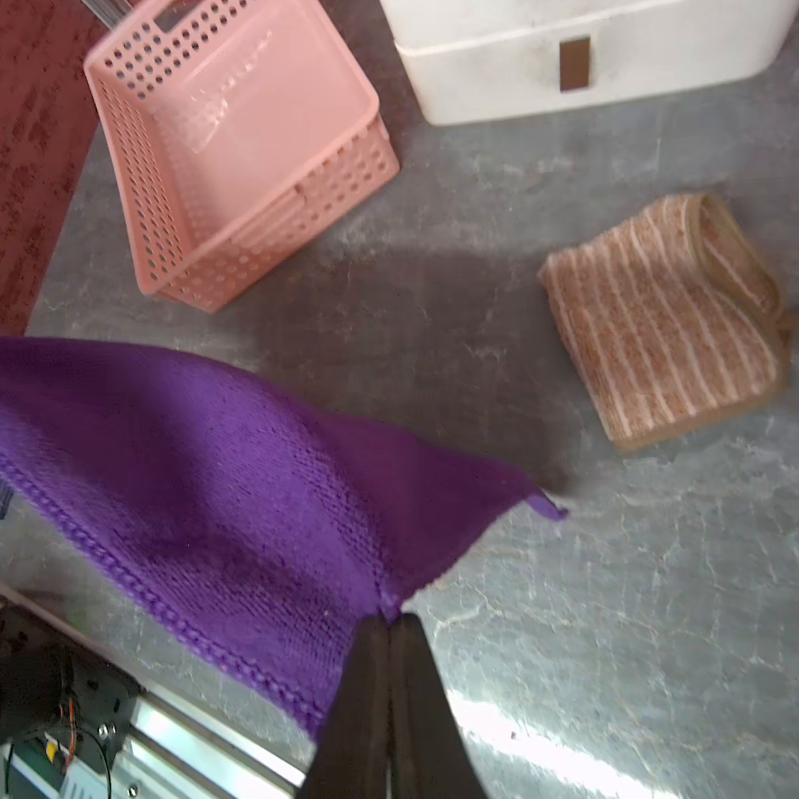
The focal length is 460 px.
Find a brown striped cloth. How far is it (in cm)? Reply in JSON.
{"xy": [664, 298], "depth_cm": 31.4}
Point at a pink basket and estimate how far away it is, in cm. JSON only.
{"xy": [234, 92], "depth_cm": 55.0}
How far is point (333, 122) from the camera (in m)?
0.481
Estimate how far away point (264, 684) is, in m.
0.102
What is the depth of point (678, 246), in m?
0.306
